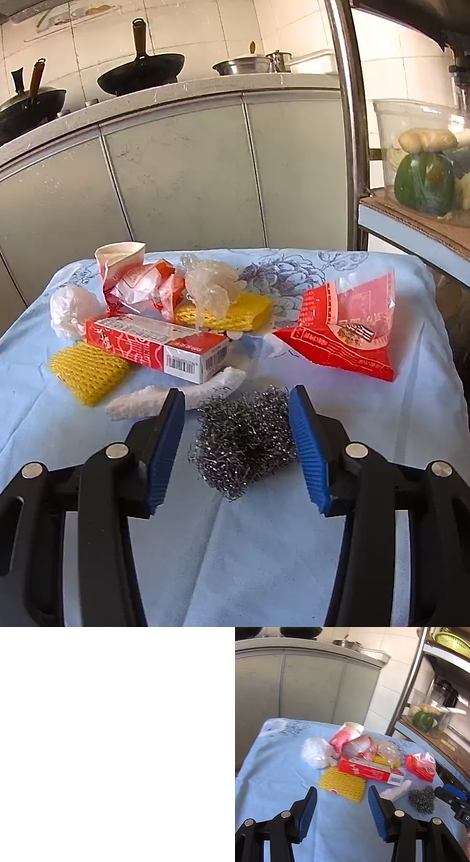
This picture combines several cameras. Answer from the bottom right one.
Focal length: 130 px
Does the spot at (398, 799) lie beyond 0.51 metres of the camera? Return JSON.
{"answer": false}
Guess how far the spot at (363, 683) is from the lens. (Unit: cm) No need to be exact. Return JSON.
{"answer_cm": 96}
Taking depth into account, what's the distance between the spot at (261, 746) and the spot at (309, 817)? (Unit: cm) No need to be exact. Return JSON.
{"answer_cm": 24}
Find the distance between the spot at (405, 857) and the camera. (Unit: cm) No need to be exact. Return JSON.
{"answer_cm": 4}
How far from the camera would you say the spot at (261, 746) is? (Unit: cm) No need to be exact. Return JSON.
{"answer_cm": 24}
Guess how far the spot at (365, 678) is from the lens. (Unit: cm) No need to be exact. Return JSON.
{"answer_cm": 93}
